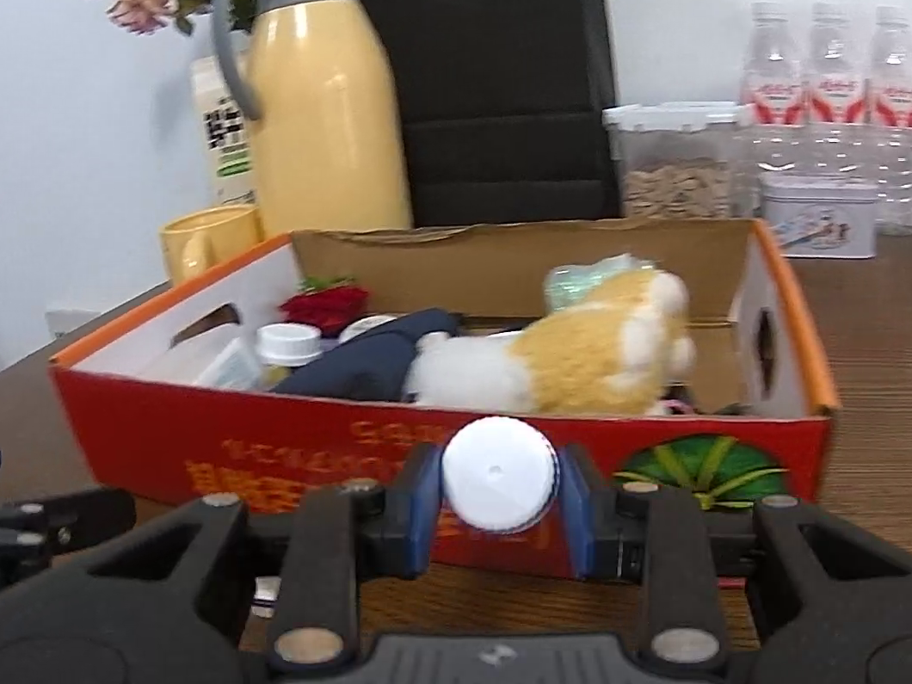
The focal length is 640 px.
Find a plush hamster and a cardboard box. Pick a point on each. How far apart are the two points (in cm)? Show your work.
Plush hamster: at (606, 355), depth ≈ 22.6 cm
Cardboard box: at (157, 440), depth ≈ 24.2 cm
Offset in the image plane ≈ 18.9 cm
Depth offset = 24.2 - 22.6 = 1.6 cm
Distance = sqrt(offset in the image plane^2 + depth offset^2) = sqrt(18.9^2 + 1.6^2) = 19.0 cm
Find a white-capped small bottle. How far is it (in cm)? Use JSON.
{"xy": [835, 83], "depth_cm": 52.6}
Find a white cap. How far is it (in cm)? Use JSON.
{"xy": [496, 465], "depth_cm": 13.0}
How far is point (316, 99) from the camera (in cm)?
49.4
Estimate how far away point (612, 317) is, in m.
0.239
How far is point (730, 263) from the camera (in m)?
0.376
